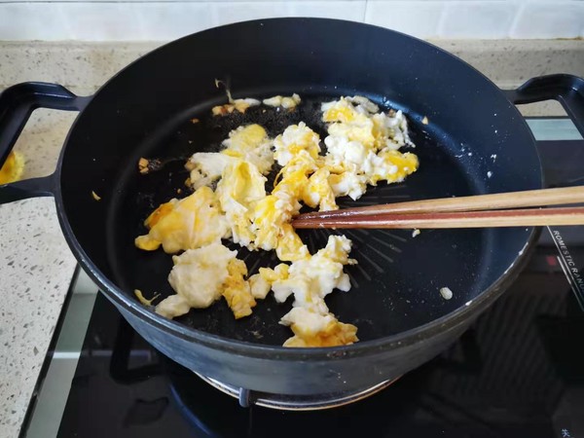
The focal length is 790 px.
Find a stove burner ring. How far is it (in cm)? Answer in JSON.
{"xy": [294, 398], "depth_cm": 50.3}
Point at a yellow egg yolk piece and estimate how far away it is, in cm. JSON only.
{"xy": [185, 224], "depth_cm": 55.8}
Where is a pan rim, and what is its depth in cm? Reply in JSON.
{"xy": [296, 352], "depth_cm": 41.5}
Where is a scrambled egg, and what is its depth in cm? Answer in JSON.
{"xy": [273, 213], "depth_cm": 55.3}
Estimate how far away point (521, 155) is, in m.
0.564
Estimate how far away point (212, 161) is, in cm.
60.3
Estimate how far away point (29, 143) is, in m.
0.684
